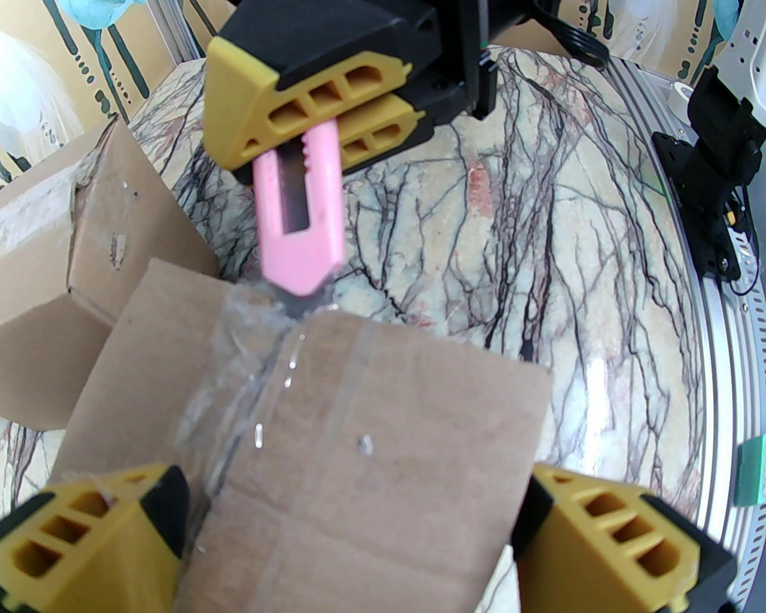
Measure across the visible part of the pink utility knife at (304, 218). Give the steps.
True size ≈ 2.5 cm
Endpoints: (257, 222), (343, 216)
Apparent size = sqrt((343 - 257)^2 + (222 - 216)^2) = 86 px
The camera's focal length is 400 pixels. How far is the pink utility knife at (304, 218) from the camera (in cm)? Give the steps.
Distance = focal length * true size / apparent size = 400 * 2.5 / 86 = 11.6 cm
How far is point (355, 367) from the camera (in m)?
0.091
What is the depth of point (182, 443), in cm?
8.9
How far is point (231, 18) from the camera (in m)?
0.094
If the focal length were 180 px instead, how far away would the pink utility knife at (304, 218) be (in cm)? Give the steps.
Distance = focal length * true size / apparent size = 180 * 2.5 / 86 = 5.2 cm
